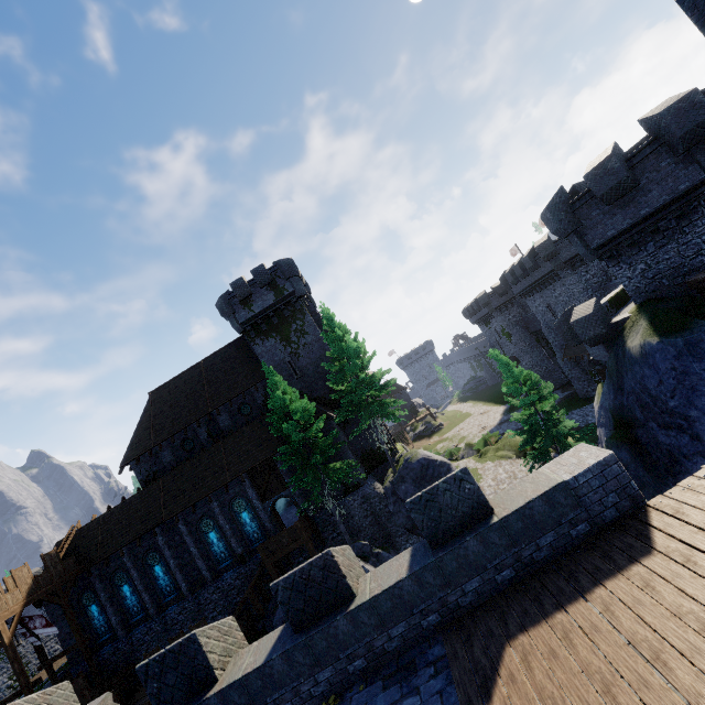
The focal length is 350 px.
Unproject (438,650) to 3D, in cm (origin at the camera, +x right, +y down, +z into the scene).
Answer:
(140, 483, 571)

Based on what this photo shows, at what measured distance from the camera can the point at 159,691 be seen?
659 centimetres

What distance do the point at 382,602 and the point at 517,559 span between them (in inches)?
97.0

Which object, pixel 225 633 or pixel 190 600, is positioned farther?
pixel 190 600

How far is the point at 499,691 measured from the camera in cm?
451

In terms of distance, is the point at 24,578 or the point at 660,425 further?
the point at 24,578

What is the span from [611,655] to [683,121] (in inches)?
715

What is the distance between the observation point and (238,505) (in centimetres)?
2766

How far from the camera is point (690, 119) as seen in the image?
13359 mm

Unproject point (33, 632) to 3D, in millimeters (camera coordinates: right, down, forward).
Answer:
(-22292, 19597, 24641)

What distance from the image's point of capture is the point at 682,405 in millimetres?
14336

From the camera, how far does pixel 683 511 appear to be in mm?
5465

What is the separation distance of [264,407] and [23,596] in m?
19.3

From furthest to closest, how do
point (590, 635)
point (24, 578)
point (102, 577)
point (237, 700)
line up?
point (102, 577), point (24, 578), point (237, 700), point (590, 635)

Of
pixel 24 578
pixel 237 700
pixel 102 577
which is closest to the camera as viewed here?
pixel 237 700

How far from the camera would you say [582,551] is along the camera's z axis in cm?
589

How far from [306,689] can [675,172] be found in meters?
20.9

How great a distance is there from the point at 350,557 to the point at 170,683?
155 inches

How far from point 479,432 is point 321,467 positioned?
3239 centimetres

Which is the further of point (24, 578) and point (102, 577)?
point (102, 577)

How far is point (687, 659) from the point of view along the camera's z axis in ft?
12.1

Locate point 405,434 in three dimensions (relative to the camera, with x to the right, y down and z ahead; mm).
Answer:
(9638, 14805, 63594)

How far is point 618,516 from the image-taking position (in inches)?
239
